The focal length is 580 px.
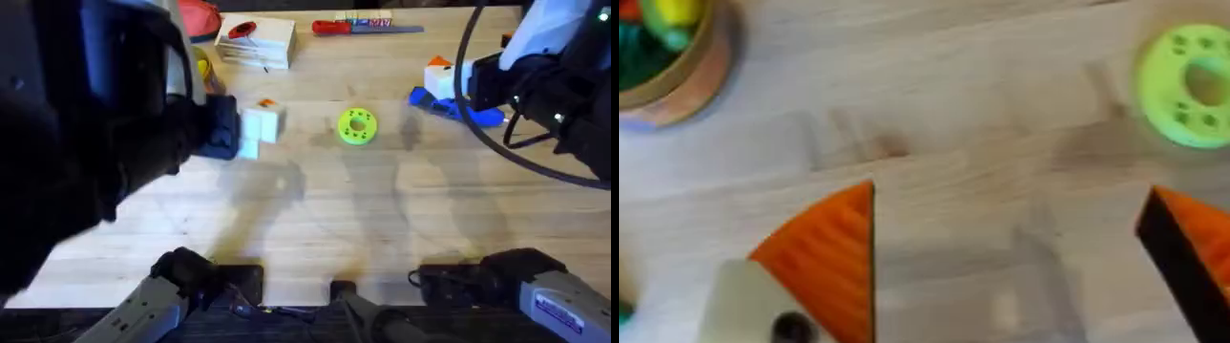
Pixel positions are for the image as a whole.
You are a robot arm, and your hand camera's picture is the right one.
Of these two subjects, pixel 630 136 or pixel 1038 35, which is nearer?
pixel 630 136

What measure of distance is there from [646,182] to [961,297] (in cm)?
24.7

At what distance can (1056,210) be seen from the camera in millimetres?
441

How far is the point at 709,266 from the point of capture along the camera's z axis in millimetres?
402

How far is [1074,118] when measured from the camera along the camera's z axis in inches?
18.36

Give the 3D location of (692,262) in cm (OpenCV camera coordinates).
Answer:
(-16.8, 6.5, 40.2)

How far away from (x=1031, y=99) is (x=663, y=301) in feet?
1.032

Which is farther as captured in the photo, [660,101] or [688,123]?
[688,123]

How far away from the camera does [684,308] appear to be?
15.40 inches

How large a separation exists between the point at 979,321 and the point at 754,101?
0.238m

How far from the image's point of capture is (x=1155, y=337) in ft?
1.373

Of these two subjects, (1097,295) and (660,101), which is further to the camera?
(1097,295)

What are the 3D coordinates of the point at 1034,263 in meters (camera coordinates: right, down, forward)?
(0.079, 0.067, 0.426)

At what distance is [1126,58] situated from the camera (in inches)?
19.23

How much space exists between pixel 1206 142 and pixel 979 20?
0.643 feet

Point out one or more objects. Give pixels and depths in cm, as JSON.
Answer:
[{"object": "desk", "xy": [969, 107], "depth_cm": 46.1}]

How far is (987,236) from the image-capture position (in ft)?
1.406

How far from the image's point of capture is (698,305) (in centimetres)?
39.3
